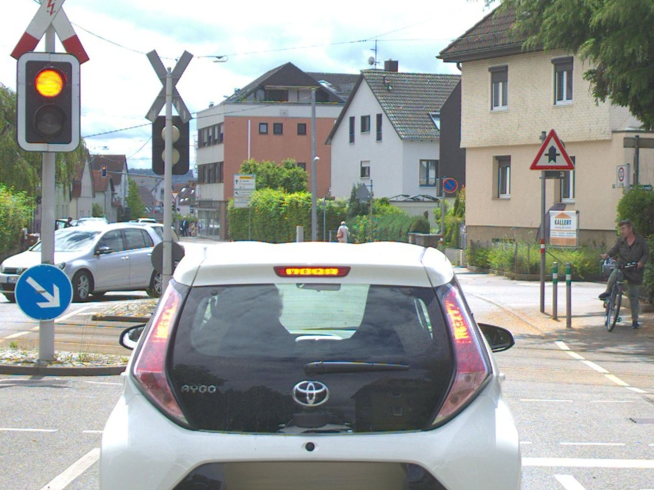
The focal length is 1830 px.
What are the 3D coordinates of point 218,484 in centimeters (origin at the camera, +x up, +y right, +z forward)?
(-86, -39, 666)

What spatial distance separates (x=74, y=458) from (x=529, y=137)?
4580cm

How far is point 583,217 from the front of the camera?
2041 inches

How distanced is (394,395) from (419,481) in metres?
0.33

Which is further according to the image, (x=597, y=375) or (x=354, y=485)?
(x=597, y=375)

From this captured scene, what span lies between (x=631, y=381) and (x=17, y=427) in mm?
8745

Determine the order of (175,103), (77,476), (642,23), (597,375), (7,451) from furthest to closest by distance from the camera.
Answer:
(175,103) → (642,23) → (597,375) → (7,451) → (77,476)

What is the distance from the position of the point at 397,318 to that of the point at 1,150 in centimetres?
6973

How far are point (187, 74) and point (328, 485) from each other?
82.2ft

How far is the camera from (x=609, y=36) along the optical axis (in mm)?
29124

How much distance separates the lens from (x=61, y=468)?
11.7m

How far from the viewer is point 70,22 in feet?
62.8

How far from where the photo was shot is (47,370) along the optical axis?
1856 centimetres

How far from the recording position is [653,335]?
2684cm

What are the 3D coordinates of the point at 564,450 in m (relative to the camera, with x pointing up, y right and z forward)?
(-1.49, 1.74, 13.36)

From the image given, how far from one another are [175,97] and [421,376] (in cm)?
2521

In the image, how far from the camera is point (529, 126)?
5712cm

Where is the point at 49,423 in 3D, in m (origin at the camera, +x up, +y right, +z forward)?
(-1.38, -2.16, 14.33)

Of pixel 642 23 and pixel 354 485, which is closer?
pixel 354 485

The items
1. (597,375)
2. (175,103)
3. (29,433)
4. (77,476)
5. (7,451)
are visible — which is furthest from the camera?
(175,103)

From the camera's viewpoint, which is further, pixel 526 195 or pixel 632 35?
pixel 526 195

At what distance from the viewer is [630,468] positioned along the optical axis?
479 inches

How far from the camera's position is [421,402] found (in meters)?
6.75
